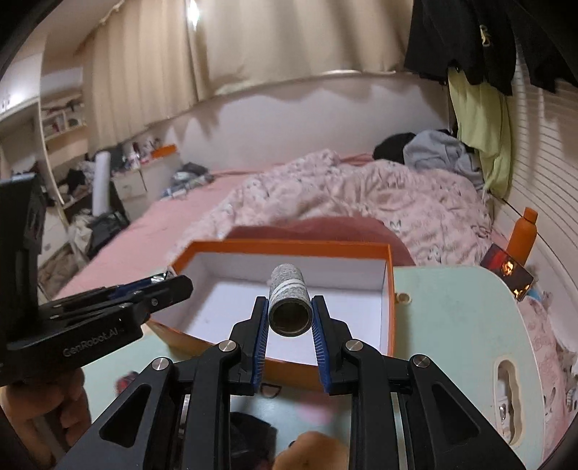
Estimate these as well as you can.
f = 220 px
Q1. Let me check the distance from the point at column 167, row 134 to the mint table located at column 452, row 325. [inches]
A1. About 74.8 inches, straight-line.

Q2. Estimate how far from the lens the orange box located at column 391, row 289 is. [inches]
A2. The depth is 6.2 inches.

Q3. Which is more close to camera, the mint table located at column 452, row 325 or the point at column 236, row 198?
A3. Closer: the mint table located at column 452, row 325

Q4. What's the z-distance of the point at column 216, row 107 from the camera (inches)?
A4. Around 47.4 inches.

